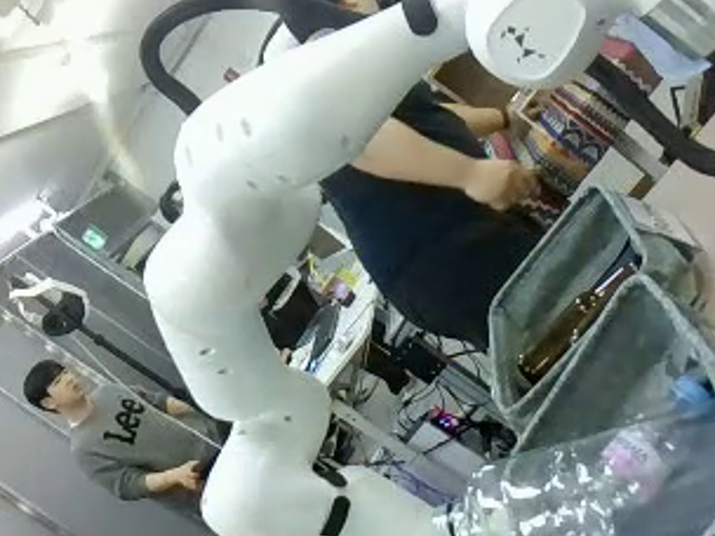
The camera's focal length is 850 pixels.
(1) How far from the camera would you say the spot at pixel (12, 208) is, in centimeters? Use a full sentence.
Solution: The z-distance from the camera to the spot at pixel (12, 208) is 451.1 cm.
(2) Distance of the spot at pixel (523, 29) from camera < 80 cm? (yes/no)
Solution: Yes
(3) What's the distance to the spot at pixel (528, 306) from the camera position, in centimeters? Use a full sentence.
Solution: The spot at pixel (528, 306) sits 107.9 cm from the camera.
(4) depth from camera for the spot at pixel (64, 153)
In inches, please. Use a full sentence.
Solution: The camera is separated from the spot at pixel (64, 153) by 189.8 in.
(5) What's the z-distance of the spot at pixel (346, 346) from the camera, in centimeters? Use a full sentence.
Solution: The distance between the lens and the spot at pixel (346, 346) is 236.8 cm.
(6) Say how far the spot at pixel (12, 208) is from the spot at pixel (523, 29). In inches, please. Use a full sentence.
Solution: The spot at pixel (12, 208) and the spot at pixel (523, 29) sit about 176.6 in from each other.
